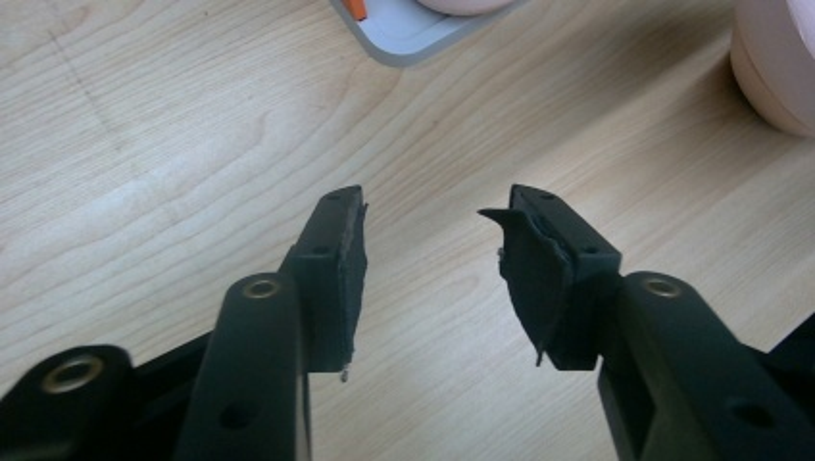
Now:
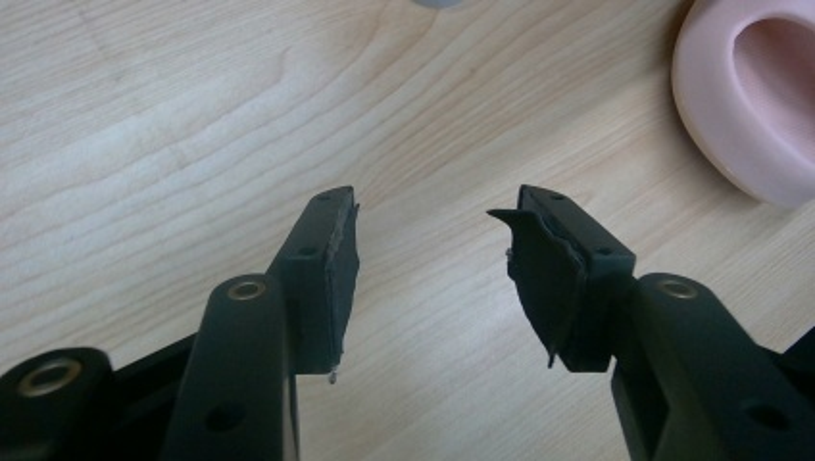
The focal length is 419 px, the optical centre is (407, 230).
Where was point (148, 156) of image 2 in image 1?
[145, 215]
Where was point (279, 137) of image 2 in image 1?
[260, 192]
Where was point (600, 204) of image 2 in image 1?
hidden
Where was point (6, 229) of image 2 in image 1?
[24, 285]
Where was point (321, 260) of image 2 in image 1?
on the gripper
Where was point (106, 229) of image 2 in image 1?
[109, 282]
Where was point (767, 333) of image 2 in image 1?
hidden
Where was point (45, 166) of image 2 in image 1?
[56, 228]
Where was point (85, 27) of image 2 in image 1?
[90, 105]
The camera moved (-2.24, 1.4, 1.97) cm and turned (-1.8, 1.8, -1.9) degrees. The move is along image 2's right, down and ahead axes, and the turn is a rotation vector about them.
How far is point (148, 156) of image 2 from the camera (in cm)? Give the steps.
In image 1: (145, 215)
Lens distortion: small
Corrected for the turn = (145, 215) rotated by (1.8, -1.8, 1.9) degrees = (127, 192)
Disparity in y = 192 - 156 = 36 px
Pixels from centre = 192 - 230 = -38 px
Depth = (focal length · move down - pixels from centre · move ahead) / disparity = (419 · 1.4 - (-38) · 1.97) / 36 = (586.6 - (-74.86)) / 36 = 661.46 / 36 = 18.4 cm
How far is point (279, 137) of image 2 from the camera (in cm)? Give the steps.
In image 1: (260, 192)
Lens distortion: small
Corrected for the turn = (260, 192) rotated by (1.8, -1.8, 1.9) degrees = (246, 173)
Disparity in y = 173 - 137 = 36 px
Pixels from centre = 173 - 230 = -57 px
Depth = (focal length · move down - pixels from centre · move ahead) / disparity = (419 · 1.4 - (-57) · 1.97) / 36 = (586.6 - (-112.29)) / 36 = 698.89 / 36 = 19.4 cm
